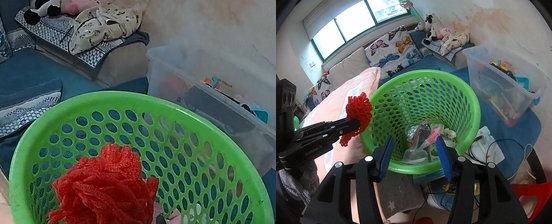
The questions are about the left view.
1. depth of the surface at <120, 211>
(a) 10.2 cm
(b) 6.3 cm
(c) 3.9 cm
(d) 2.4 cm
(a)
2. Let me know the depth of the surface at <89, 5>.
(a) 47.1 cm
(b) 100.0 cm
(b)
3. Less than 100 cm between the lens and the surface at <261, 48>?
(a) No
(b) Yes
(b)
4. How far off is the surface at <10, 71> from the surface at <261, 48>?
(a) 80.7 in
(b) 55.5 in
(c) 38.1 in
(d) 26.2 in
(c)
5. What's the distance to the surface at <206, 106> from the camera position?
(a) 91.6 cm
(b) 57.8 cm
(b)
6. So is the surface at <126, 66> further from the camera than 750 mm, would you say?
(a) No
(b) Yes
(b)
